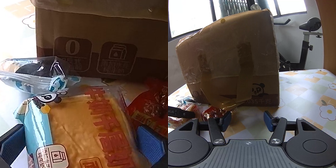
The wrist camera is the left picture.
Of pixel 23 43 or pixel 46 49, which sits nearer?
pixel 46 49

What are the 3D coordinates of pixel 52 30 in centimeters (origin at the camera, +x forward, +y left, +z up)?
(17.7, 2.8, 4.7)

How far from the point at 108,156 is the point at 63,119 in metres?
0.035

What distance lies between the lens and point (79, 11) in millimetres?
160

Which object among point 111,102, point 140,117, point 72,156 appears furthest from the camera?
point 140,117

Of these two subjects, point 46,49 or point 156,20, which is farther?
point 46,49

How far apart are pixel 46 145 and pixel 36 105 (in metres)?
0.029

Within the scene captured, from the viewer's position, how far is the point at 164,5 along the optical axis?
0.152m

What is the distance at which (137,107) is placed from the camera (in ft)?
0.648

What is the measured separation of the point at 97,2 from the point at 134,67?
0.084 metres

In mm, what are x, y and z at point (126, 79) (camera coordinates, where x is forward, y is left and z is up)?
(222, -46, 5)

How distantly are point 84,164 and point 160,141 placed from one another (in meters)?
0.042

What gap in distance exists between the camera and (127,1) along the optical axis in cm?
15.2

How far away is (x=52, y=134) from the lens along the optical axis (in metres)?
0.117

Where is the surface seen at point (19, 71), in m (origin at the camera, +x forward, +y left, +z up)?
(0.196, 0.063, 0.012)

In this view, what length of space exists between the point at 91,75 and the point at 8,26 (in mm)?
151

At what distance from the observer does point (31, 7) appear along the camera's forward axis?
12.79 inches

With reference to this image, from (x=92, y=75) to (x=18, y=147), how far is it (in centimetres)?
12.0

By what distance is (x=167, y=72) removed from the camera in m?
0.213

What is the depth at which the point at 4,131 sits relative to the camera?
170 mm

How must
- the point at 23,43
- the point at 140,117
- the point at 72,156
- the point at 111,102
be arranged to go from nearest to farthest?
the point at 72,156 → the point at 111,102 → the point at 140,117 → the point at 23,43

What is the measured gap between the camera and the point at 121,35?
17.9cm

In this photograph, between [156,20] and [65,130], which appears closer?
[65,130]
